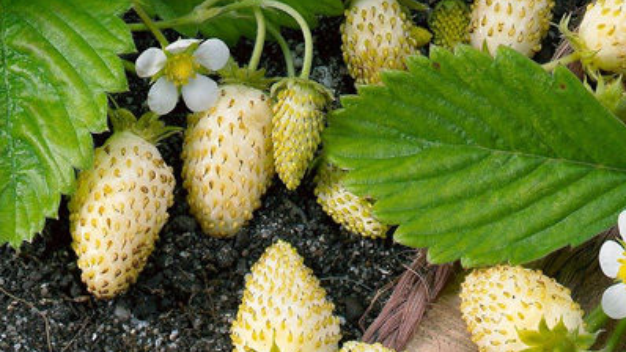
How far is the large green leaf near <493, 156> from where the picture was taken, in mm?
335
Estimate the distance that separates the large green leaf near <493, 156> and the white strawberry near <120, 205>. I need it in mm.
52
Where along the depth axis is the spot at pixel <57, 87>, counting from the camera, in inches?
13.2
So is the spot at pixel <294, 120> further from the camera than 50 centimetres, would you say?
no
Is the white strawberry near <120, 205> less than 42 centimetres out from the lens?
yes
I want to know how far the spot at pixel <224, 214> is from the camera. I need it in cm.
34.6
